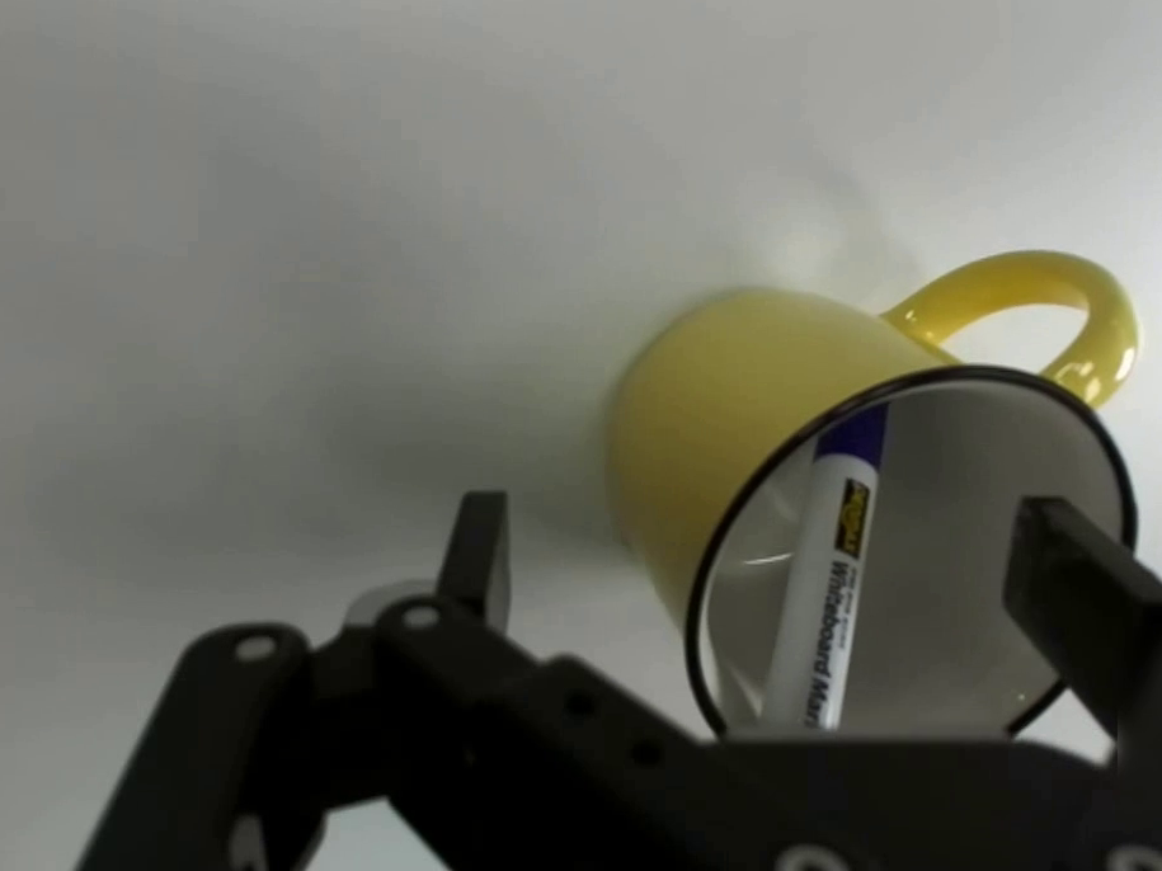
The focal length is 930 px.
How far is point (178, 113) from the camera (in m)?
0.199
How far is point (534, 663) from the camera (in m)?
0.100
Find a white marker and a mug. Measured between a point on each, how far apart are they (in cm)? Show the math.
White marker: at (829, 555), depth ≈ 18.8 cm
Mug: at (767, 365), depth ≈ 19.9 cm
Difference across the image ≈ 4.0 cm
Depth difference = 19.9 - 18.8 = 1.1 cm
Straight-line distance = sqrt(difference across the image^2 + depth difference^2) = sqrt(4.0^2 + 1.1^2) = 4.1 cm
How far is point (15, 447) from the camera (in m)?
0.216
